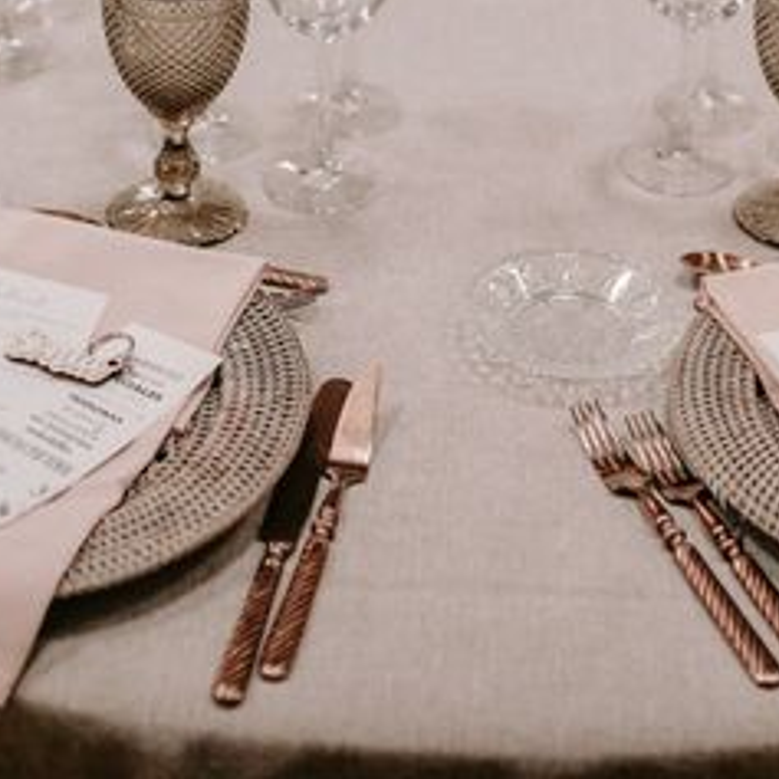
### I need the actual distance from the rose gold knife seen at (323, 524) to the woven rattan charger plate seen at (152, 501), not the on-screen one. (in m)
0.09

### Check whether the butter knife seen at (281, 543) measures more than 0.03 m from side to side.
no

